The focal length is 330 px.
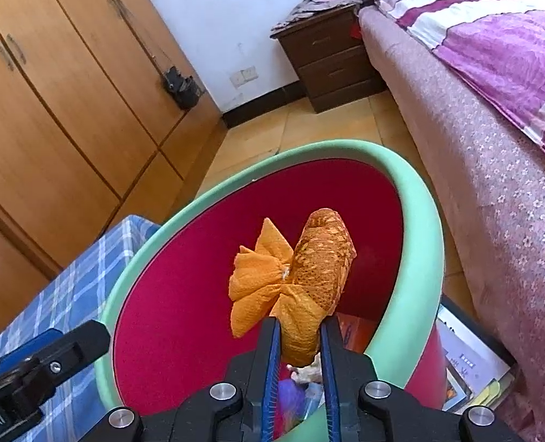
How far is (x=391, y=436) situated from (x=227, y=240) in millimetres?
266

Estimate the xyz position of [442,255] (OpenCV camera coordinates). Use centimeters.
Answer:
(7.1, 1.4, 12.7)

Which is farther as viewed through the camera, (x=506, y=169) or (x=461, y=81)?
(x=461, y=81)

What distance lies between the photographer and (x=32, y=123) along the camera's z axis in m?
0.888

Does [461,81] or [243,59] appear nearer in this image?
[461,81]

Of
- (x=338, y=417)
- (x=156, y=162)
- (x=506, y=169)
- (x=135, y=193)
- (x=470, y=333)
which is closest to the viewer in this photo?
(x=338, y=417)

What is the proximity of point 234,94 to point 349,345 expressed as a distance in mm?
2065

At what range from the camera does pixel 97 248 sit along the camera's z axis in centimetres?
43.5

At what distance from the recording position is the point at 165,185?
149.9 cm

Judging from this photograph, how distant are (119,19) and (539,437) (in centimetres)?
203.5

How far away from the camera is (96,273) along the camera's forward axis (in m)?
0.376

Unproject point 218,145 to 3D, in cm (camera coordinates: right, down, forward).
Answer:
(-34.7, -48.5, 208.8)

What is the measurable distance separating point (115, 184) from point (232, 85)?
1194 millimetres

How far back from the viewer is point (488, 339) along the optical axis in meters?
0.328

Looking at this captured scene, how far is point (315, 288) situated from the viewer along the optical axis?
0.371 ft

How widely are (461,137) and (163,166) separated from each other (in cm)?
136.5

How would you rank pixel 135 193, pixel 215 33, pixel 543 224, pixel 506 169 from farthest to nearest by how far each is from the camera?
pixel 215 33 → pixel 135 193 → pixel 506 169 → pixel 543 224

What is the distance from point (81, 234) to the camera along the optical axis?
3.309 ft

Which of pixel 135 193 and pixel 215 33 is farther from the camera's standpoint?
pixel 215 33

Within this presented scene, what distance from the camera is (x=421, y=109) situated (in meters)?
0.593

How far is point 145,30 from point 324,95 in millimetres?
1087

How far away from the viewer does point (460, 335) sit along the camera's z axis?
0.340m

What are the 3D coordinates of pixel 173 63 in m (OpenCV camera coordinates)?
(-0.597, -0.930, 1.763)
